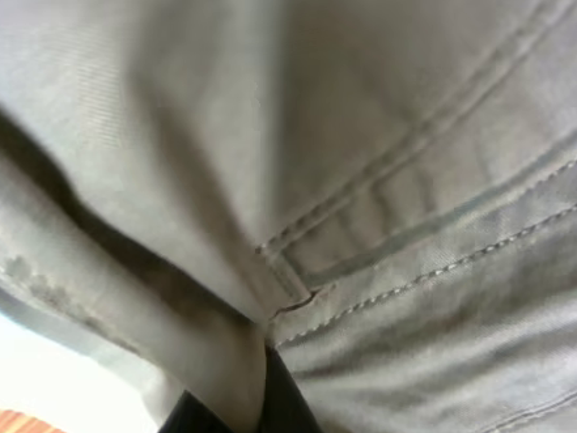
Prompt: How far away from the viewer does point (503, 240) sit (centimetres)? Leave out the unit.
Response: 13.2

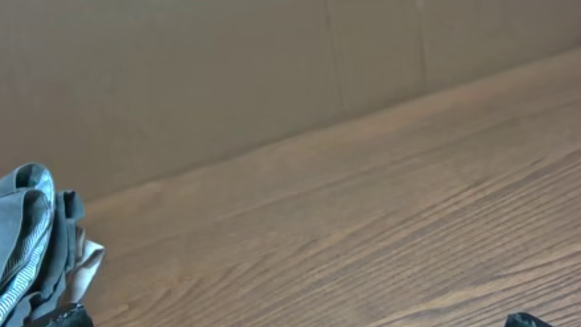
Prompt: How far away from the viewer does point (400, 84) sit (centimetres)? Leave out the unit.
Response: 66.9

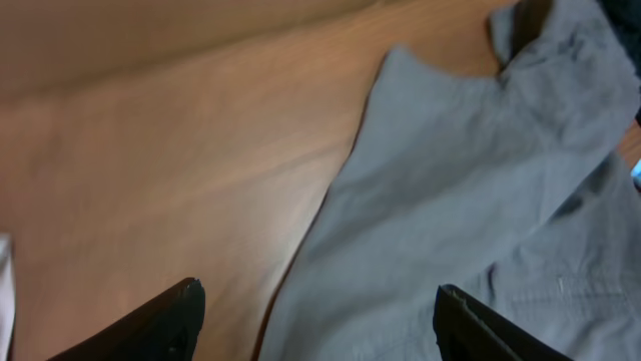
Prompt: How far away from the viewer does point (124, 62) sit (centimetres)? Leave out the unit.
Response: 33.6

